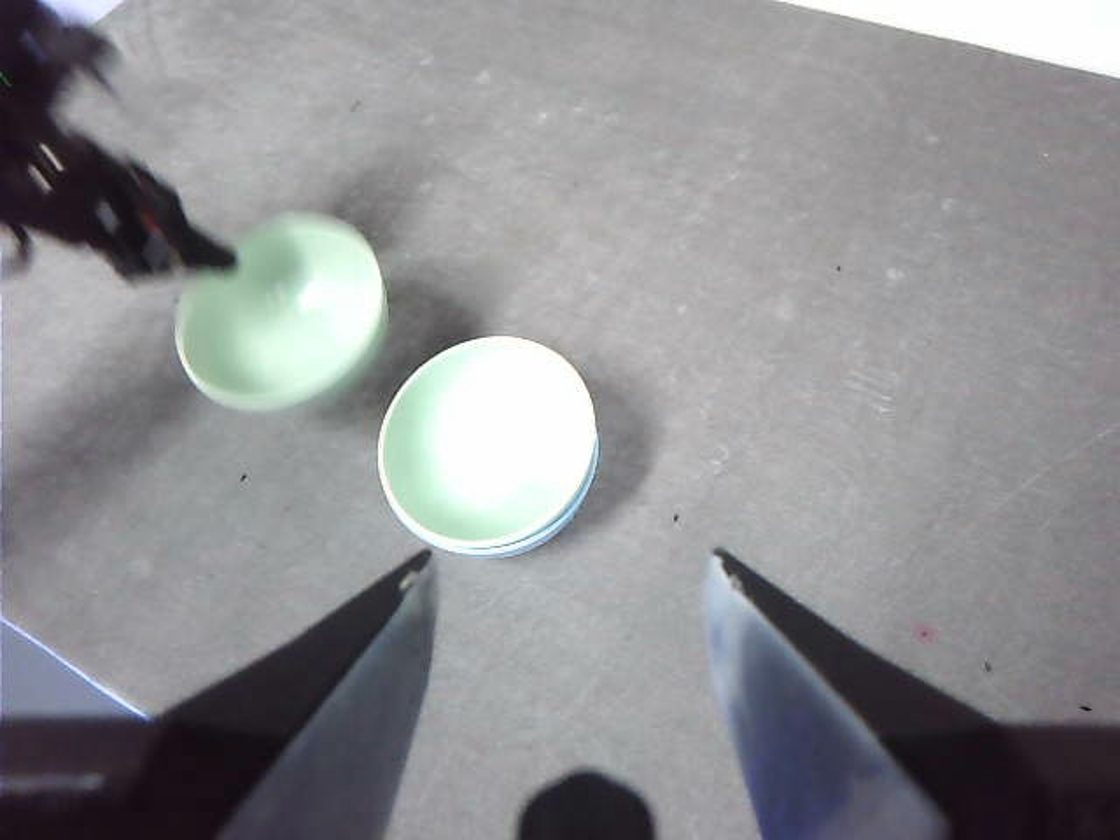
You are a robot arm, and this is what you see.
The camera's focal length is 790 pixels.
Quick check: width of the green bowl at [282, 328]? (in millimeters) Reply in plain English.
Something like 141 millimetres.
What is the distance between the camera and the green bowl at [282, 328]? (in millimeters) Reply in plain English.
That's 560 millimetres.
